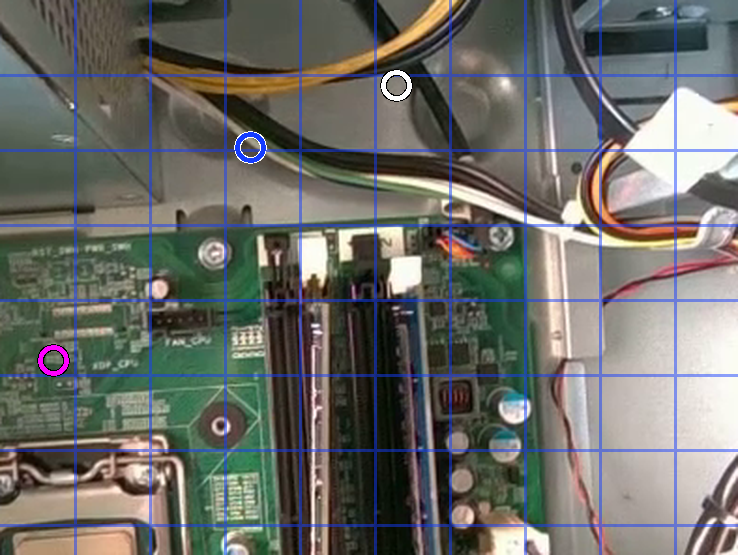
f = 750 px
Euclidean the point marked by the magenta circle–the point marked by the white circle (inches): 4.6
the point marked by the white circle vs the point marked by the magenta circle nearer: point marked by the magenta circle
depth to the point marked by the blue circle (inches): 7.8
